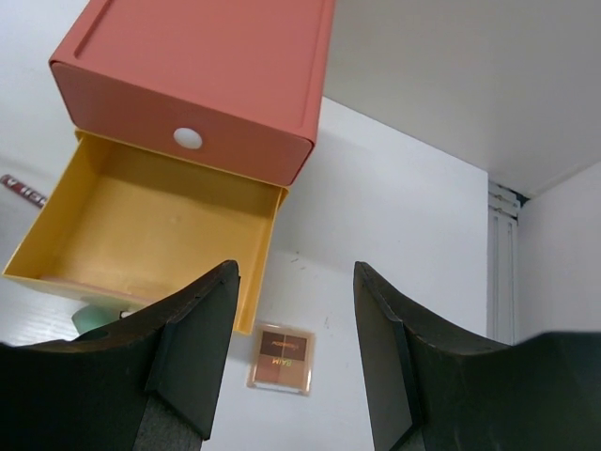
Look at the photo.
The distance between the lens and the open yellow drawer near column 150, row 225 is 357 mm.
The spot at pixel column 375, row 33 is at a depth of 496 mm.
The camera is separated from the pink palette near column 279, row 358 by 409 mm.
